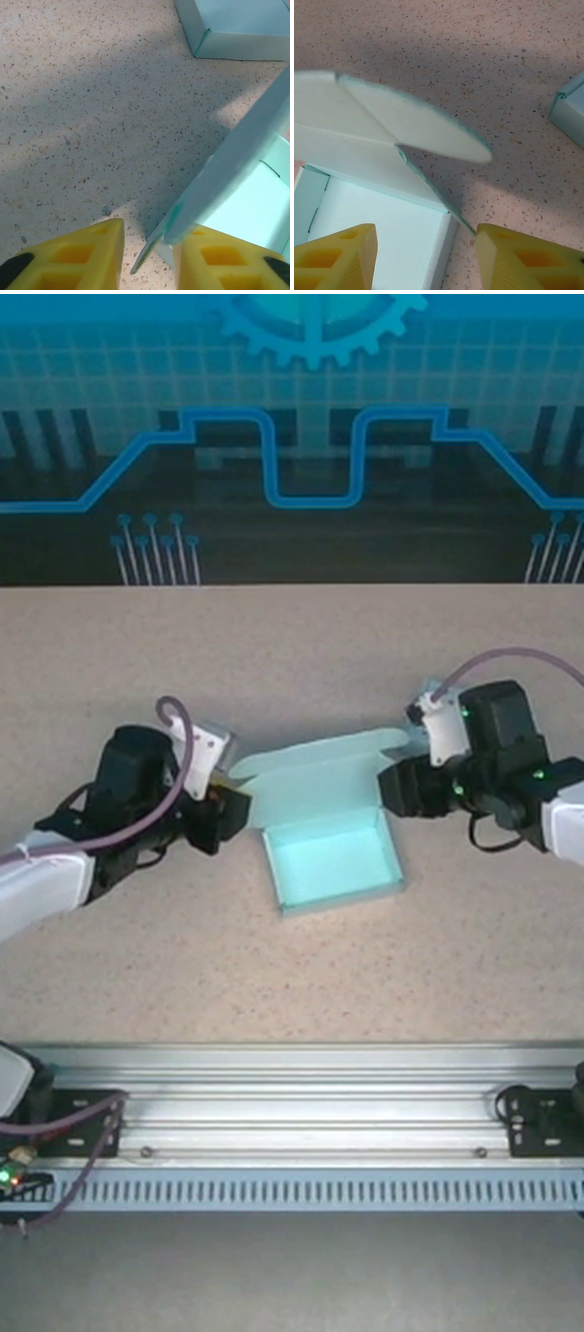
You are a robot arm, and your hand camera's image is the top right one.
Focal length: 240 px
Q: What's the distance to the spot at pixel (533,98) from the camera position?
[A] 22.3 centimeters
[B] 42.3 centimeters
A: A
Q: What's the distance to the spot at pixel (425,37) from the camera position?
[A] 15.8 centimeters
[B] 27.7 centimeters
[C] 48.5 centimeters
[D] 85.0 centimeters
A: B
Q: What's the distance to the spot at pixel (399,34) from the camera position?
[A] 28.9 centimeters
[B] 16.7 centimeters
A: A
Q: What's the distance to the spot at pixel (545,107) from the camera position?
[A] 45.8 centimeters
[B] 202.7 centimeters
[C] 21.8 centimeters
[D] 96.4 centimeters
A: C
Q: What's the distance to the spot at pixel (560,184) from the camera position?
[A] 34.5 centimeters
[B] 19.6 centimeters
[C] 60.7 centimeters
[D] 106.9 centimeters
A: B
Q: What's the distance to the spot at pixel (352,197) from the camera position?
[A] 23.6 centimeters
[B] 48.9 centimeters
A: A
